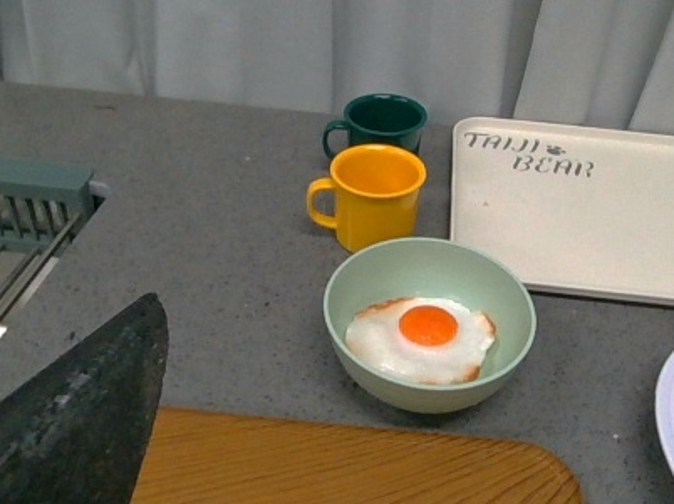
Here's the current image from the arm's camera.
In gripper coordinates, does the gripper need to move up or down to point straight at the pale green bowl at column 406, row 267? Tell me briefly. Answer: It's down in the gripper's frame.
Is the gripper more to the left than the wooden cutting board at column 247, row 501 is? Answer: nope
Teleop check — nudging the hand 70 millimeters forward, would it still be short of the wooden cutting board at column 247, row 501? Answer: yep
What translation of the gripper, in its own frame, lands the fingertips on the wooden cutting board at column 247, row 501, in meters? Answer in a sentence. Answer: It's 0.080 meters to the left, 0.253 meters down and 0.149 meters forward in the gripper's frame.
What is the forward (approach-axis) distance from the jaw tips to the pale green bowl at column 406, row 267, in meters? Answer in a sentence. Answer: The forward offset of the pale green bowl at column 406, row 267 from the gripper's fingertips along the gripper's pointing direction is 0.315 meters.
